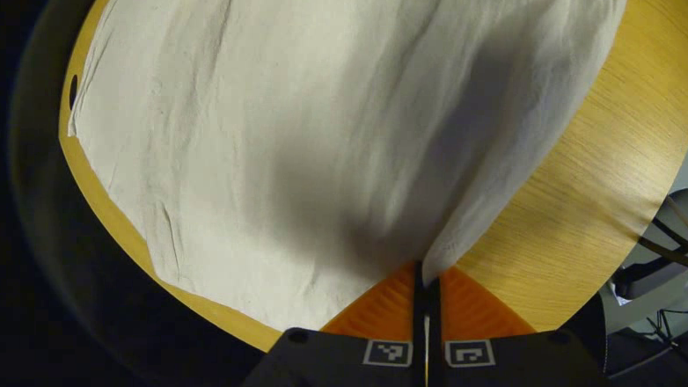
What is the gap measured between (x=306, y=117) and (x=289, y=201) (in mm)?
57

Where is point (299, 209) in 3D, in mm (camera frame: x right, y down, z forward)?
(-27, 11, 168)

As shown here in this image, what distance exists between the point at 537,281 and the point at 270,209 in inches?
7.30

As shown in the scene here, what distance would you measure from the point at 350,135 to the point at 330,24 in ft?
0.216

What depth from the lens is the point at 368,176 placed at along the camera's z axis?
14.6 centimetres

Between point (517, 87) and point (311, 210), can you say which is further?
point (311, 210)

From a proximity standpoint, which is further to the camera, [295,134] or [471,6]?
[295,134]

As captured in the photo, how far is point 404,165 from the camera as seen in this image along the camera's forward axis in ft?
0.454

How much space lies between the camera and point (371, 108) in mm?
130

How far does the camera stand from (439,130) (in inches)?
4.93

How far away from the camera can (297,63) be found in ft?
0.430

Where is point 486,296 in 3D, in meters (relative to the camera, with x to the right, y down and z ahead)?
(0.056, 0.053, 0.102)

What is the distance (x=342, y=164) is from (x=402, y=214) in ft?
0.144

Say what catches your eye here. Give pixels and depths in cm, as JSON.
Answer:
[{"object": "round wooden table", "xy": [622, 119], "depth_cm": 9.3}]

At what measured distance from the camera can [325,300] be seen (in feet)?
0.633

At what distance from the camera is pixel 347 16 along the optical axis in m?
0.113

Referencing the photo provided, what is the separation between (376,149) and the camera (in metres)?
0.139
